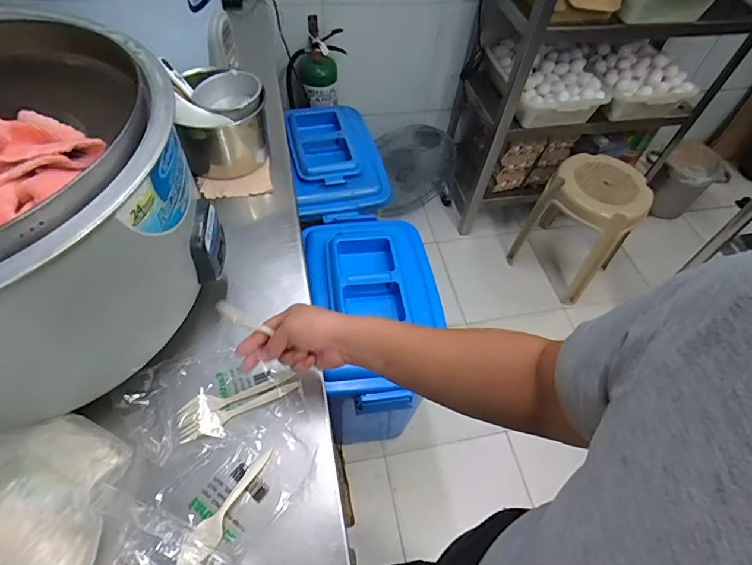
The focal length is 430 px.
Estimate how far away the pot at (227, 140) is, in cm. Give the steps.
Edges: (222, 69), (222, 179)
Physical span: about 19.2 cm
Span in pixels = 179 - 69 = 110 px
Depth = focal length * physical span / span in pixels = 430 * 19.2 / 110 = 75.1 cm
